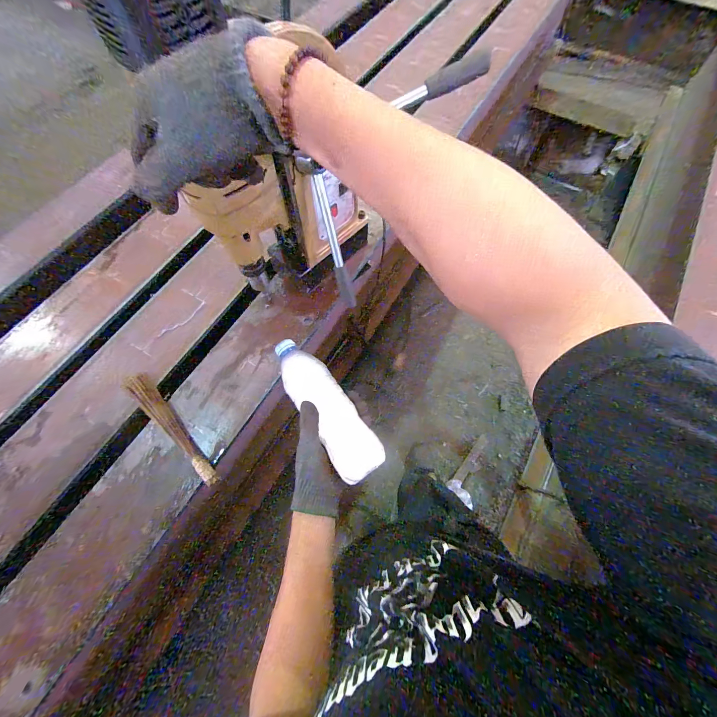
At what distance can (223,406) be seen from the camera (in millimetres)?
565

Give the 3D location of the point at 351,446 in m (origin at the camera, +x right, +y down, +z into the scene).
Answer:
(-0.010, 0.120, 0.435)

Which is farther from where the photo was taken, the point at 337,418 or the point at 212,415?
the point at 212,415

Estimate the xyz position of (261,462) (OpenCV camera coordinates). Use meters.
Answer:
(-0.164, 0.177, 0.539)

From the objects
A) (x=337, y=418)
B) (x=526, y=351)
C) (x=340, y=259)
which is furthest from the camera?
(x=340, y=259)

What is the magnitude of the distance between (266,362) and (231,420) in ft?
0.396

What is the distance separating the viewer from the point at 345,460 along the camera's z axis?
428 mm

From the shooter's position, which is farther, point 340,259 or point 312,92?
point 340,259

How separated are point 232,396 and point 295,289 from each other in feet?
0.768

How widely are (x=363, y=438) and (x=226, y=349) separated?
32.9cm

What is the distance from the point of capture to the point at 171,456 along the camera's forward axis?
0.512 meters

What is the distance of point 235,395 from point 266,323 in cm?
15.1

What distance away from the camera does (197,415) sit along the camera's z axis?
552 millimetres

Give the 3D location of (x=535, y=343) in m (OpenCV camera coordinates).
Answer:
(0.126, -0.011, 0.227)

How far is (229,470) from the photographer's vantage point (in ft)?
1.713

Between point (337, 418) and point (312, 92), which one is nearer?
point (312, 92)

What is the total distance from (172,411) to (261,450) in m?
0.166

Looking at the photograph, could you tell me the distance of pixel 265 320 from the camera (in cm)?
62.8

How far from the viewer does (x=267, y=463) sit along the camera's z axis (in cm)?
53.8

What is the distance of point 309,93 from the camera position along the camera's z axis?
189 millimetres

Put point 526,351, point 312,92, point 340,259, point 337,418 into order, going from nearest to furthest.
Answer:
1. point 312,92
2. point 526,351
3. point 337,418
4. point 340,259

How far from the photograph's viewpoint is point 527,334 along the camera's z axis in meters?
0.229
